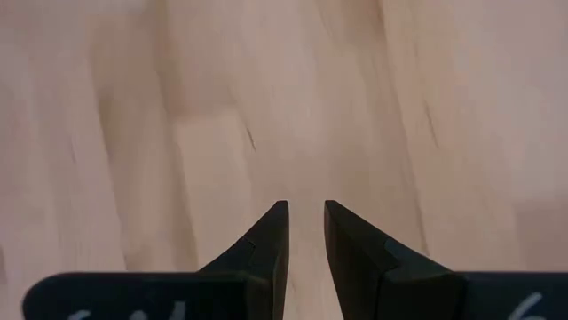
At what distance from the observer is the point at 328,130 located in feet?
0.546

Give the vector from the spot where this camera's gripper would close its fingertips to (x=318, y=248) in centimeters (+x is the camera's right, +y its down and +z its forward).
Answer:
(1.0, 3.1, 5.6)

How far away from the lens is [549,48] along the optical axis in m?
0.150

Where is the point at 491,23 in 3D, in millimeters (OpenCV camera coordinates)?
(113, -74, 155)

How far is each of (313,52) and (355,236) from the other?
0.125 m

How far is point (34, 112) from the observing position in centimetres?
20.0

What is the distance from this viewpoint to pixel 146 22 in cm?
18.7

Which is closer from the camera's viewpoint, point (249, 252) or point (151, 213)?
point (249, 252)

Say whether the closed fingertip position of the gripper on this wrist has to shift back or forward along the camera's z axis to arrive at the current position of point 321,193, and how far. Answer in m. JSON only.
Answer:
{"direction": "forward", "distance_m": 0.057}

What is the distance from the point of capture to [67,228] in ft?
0.632

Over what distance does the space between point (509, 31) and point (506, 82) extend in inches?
1.08

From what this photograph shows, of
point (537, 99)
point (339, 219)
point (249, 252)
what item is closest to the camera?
point (249, 252)

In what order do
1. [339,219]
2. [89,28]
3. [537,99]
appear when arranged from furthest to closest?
1. [89,28]
2. [537,99]
3. [339,219]

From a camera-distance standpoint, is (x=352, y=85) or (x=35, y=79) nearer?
(x=352, y=85)

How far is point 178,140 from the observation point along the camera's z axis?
181 mm

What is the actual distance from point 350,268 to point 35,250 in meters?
0.225

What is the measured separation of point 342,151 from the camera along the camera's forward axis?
165 millimetres

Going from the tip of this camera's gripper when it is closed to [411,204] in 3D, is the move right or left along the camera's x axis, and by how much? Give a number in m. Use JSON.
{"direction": "right", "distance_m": 0.060}

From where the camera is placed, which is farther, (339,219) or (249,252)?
(339,219)

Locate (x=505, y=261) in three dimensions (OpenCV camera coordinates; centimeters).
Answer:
(11.7, 5.3, 15.0)

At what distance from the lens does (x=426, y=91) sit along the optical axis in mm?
159

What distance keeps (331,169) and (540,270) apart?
4.67 inches

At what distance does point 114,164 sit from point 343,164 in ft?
0.484

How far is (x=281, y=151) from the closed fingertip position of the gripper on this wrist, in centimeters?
6.7

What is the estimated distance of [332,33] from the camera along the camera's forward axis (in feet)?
0.550

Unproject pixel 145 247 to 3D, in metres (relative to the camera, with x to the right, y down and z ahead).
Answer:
(-0.087, 0.055, 0.183)

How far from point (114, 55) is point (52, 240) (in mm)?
132
